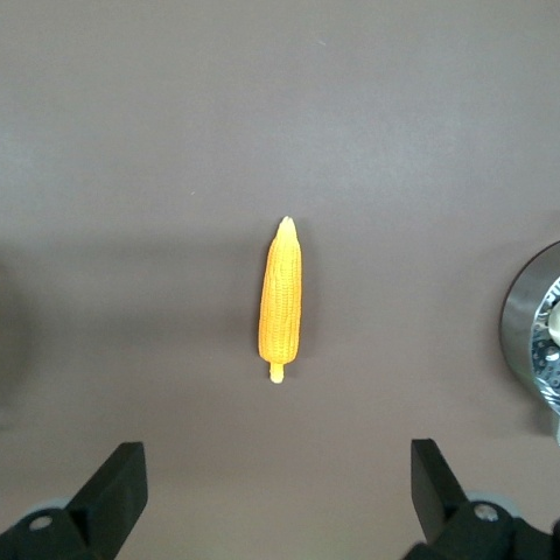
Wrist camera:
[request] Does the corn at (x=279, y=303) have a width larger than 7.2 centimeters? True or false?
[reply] False.
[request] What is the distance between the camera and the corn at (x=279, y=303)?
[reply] 54.1 centimeters.
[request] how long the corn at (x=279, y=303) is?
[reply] 21.2 centimeters.
